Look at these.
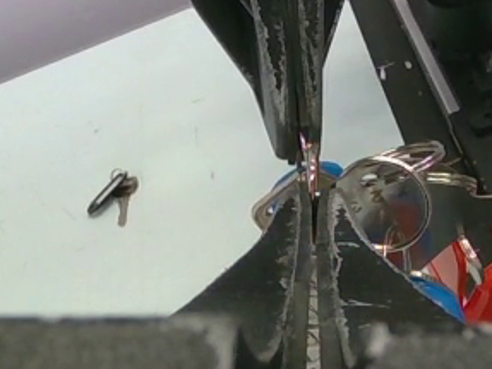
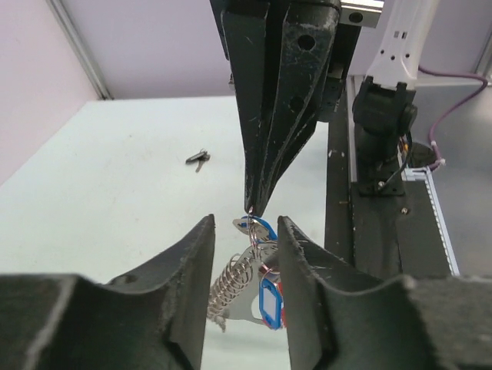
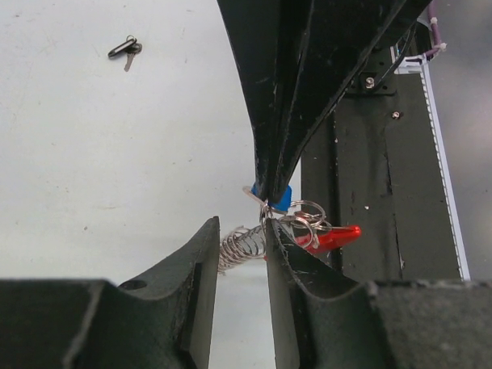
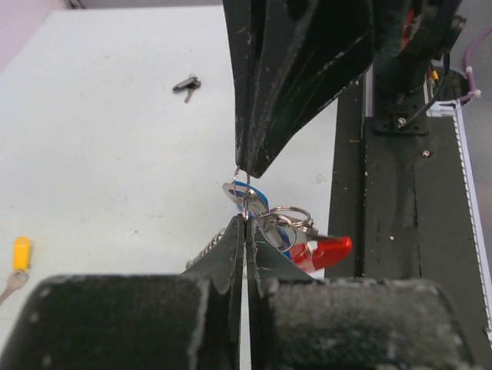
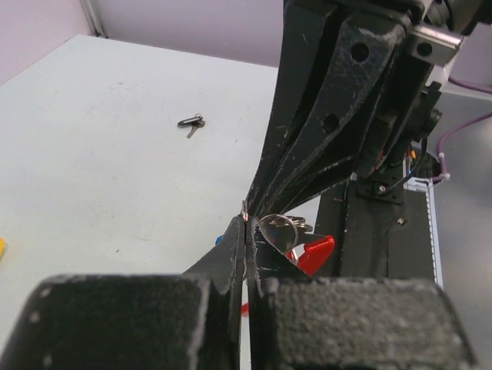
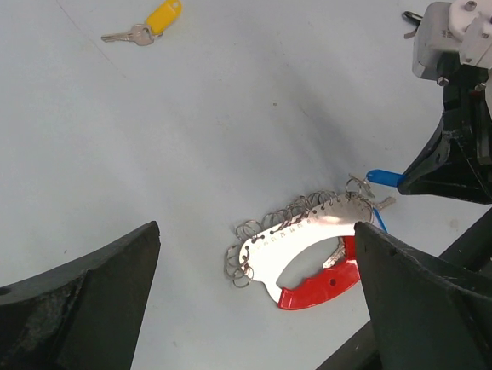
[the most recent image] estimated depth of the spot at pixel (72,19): 35.7 centimetres.
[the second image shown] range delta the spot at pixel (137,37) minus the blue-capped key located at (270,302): 56.1 centimetres.
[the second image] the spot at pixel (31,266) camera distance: 48.9 centimetres.
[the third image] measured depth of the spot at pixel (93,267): 34.3 centimetres.
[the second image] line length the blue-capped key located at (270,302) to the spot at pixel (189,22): 73.0 centimetres.
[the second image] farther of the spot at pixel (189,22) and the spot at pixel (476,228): The spot at pixel (189,22).
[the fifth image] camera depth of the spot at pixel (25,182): 47.0 centimetres.
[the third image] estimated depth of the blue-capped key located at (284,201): 15.4 centimetres.
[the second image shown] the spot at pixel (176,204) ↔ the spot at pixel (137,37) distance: 52.5 centimetres.
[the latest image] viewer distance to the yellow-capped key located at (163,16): 36.8 centimetres.
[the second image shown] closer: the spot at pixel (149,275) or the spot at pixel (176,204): The spot at pixel (149,275).
